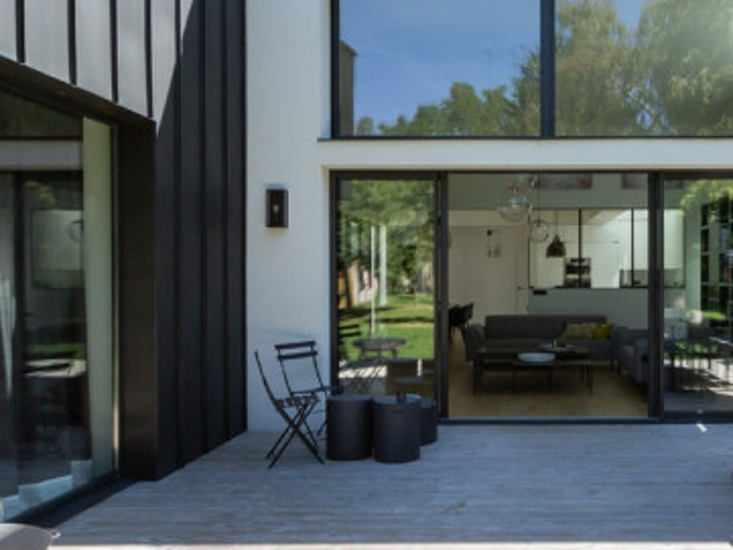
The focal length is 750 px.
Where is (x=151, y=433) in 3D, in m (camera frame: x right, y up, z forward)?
(-1.46, -1.08, 5.37)

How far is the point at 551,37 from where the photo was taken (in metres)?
6.71

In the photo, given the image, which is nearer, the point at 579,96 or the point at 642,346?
the point at 579,96

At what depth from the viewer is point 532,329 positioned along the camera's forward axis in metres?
10.3

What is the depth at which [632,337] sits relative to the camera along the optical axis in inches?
348

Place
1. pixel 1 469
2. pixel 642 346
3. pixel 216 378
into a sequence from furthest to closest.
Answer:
pixel 642 346, pixel 216 378, pixel 1 469

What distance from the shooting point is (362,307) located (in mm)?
7078

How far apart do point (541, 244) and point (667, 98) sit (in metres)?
5.96

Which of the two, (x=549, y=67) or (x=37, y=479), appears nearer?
(x=37, y=479)

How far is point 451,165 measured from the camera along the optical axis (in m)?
6.71

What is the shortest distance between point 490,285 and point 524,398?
15.9 feet

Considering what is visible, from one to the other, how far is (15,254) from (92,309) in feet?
2.93

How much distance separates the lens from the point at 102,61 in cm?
446

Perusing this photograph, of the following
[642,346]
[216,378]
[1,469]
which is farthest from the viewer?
[642,346]

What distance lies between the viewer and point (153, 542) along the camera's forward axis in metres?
4.27

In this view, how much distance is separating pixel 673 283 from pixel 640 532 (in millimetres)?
3233

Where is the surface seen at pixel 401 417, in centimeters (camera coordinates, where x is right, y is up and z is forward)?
(27, -107, 572)

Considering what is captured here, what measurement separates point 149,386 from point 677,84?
5.21 meters

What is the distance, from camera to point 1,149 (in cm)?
413

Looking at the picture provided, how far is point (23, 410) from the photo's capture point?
4.36 meters

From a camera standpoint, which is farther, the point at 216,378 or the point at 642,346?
the point at 642,346

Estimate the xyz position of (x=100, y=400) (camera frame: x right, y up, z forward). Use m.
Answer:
(-1.75, -0.82, 5.21)

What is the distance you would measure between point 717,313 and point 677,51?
2.49 metres
